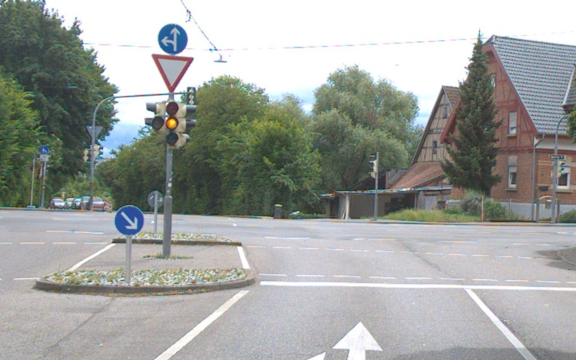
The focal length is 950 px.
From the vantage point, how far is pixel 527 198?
2086 inches

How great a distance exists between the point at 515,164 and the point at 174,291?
143 feet

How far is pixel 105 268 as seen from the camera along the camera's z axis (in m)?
17.2

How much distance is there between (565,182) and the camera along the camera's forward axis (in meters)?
53.2

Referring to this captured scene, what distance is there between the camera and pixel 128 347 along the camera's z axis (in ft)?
29.5

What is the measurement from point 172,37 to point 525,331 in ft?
35.3

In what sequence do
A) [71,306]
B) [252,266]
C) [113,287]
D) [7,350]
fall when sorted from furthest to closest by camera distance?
[252,266], [113,287], [71,306], [7,350]

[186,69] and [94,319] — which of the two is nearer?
[94,319]

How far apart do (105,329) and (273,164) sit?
187ft

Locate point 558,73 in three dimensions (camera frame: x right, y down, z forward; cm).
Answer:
(1631, -617, 5604)

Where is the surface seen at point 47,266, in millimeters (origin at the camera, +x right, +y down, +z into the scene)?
(-4296, 1497, 17569)

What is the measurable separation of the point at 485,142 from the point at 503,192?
391cm

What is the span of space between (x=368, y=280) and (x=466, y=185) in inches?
1522

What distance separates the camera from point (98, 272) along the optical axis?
15381 mm

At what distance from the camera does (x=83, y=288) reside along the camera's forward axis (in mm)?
13246

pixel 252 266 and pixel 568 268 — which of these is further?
pixel 568 268

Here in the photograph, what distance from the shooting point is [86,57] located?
80128 mm

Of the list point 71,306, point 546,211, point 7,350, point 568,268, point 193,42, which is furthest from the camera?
point 546,211

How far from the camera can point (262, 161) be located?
6877cm

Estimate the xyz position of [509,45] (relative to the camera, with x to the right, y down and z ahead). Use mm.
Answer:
(13414, -7796, 56533)

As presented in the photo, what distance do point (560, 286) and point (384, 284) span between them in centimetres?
352

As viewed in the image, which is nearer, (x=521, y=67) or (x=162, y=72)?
(x=162, y=72)

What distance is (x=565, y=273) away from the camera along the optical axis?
19.7 m
